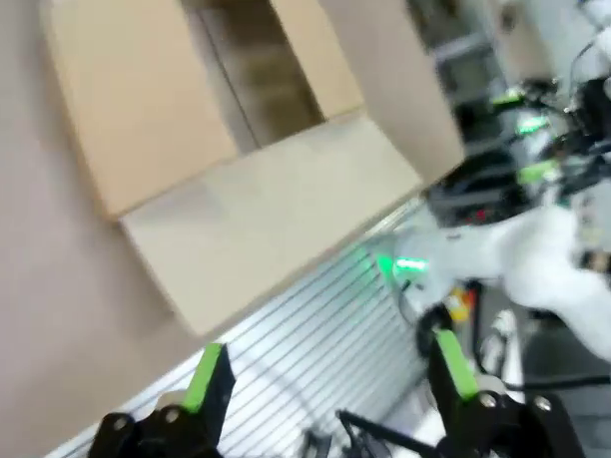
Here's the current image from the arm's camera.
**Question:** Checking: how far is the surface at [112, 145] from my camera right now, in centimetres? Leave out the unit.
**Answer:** 27.8

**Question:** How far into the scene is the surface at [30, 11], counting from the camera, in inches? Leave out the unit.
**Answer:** 12.4

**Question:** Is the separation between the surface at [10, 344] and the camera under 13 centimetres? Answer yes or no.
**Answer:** no

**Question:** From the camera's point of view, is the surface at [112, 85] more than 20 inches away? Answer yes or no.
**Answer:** no

